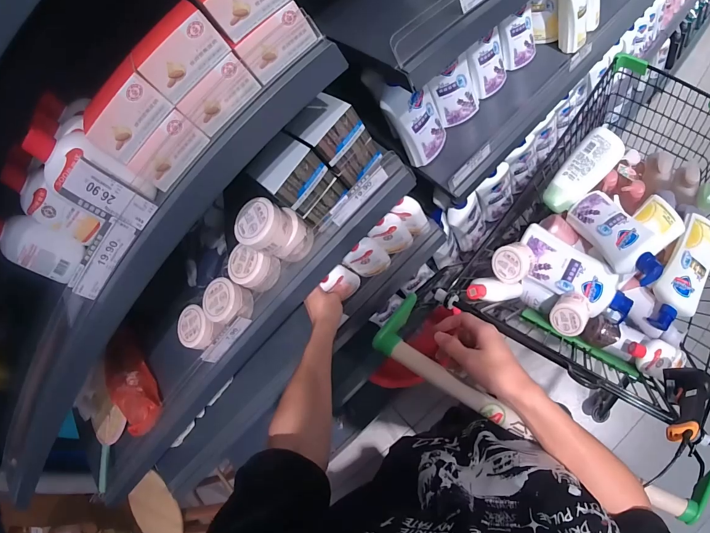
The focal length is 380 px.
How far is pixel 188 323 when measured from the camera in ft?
1.780

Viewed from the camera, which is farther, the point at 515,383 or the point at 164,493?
the point at 164,493

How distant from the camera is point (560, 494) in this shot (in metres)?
0.255

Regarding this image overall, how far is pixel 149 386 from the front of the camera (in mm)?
575

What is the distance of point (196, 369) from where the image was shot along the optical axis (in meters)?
0.536

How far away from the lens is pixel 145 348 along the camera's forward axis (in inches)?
25.47

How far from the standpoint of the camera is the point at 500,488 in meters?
0.301

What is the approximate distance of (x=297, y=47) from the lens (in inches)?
12.11

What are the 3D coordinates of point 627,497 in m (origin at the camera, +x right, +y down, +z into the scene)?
(0.270, 0.251, 0.262)

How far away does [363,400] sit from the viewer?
4.119 feet

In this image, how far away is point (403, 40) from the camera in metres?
0.366

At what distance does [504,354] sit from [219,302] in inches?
15.36

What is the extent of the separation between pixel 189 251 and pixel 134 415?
31.0cm

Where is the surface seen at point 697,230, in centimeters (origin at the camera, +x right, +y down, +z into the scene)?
(63.2, -5.8, 48.4)

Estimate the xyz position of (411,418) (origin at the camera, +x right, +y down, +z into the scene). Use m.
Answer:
(0.194, 0.566, 1.312)

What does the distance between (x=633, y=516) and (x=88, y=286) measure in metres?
0.601

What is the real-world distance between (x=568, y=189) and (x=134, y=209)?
71.0 cm

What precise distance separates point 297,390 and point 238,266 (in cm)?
19.5

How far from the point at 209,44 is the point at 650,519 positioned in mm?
607
